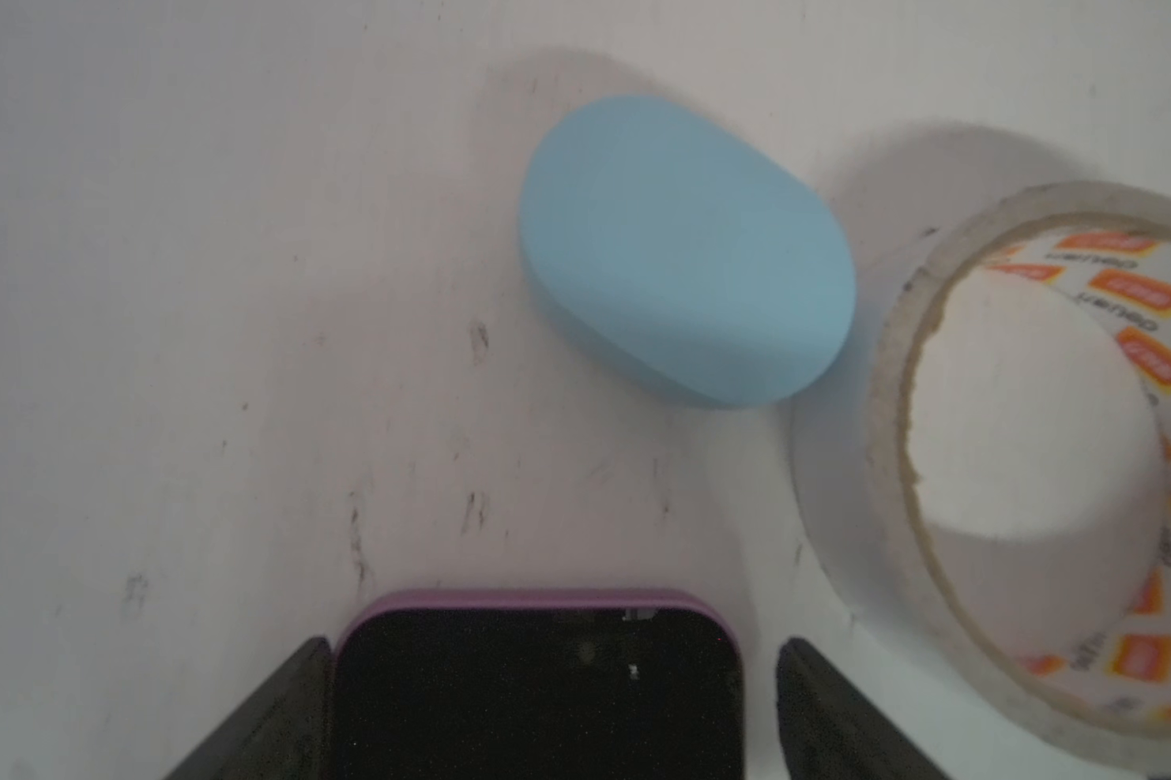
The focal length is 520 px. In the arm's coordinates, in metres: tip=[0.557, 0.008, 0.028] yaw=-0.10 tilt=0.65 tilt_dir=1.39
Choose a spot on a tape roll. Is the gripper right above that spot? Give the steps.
Tape roll: pixel (1138, 703)
Spot straight below the gripper: (542, 662)
Offset right in the picture ≈ 0.102 m
Offset up in the picture ≈ -0.005 m
Picture right, in the arm's axes = (cos(yaw), sin(yaw)) = (cos(-0.10), sin(-0.10)) = (0.995, -0.100)
Picture up, in the arm's axes = (-sin(yaw), cos(yaw)) = (0.100, 0.995)
Move = offset right × picture right + offset up × picture up = 0.102 × (0.995, -0.100) + (-0.005) × (0.100, 0.995) = (0.101, -0.015) m
Target = tip + move = (0.557, 0.008) + (0.101, -0.015) = (0.658, -0.007) m
Length of the move = √(0.101² + (-0.015)²) = 0.102 m
Lined up (within 0.02 m)? 0.102 ≥ 0.02, so no
